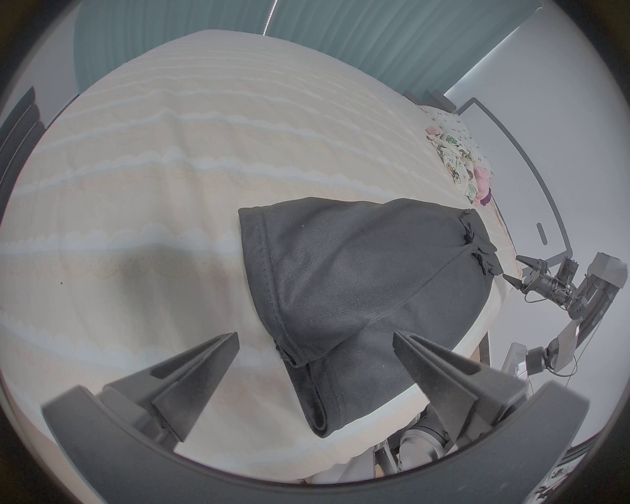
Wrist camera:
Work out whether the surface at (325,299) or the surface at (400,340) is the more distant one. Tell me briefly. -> the surface at (325,299)
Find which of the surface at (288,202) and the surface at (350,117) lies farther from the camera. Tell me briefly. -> Probably the surface at (350,117).
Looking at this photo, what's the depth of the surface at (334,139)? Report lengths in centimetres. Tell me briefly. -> Looks like 21.0 centimetres.
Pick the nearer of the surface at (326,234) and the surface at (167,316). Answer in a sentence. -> The closer one is the surface at (167,316).
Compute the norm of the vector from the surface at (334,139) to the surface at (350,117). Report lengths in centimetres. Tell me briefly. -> Roughly 12.0 centimetres.
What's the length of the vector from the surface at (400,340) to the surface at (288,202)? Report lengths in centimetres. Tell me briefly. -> ~11.7 centimetres
